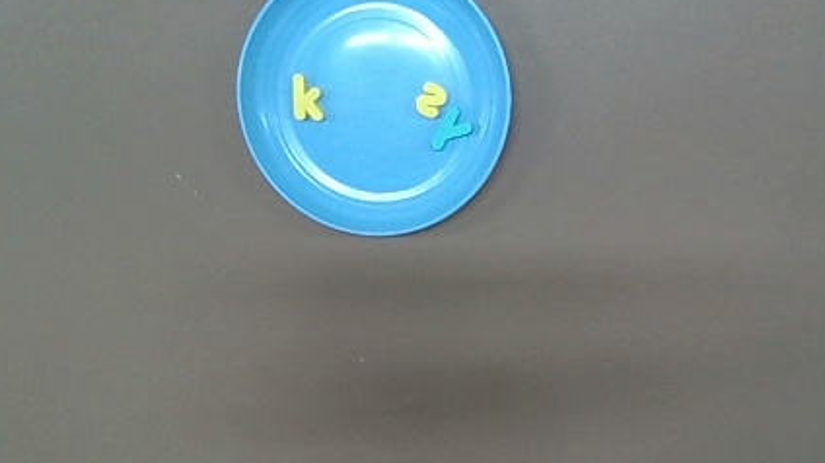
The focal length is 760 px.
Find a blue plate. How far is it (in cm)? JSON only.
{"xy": [372, 74], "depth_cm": 55.4}
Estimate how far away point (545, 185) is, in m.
0.58
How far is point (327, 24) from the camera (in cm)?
54.4
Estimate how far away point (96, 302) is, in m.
0.61
